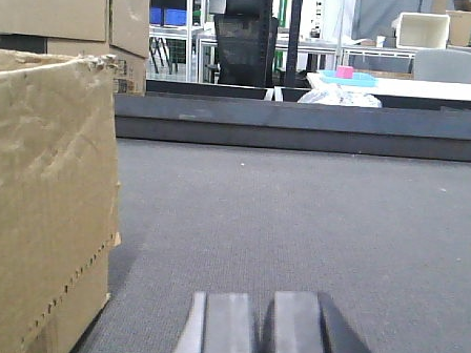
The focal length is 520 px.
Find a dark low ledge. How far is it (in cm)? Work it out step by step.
Position in the image: (345, 128)
Opposite edges: (355, 152), (358, 108)
Apparent size = sqrt((358 - 355)**2 + (152 - 108)**2) = 44 px
Real size ~ 8.3 cm
Distance = focal length * real size / apparent size = 520 * 8.3 / 44 = 98.1 cm
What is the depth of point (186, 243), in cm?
55.3
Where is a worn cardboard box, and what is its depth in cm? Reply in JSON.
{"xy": [14, 228], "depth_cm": 26.0}
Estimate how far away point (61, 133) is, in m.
0.306
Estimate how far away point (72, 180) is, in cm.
32.6
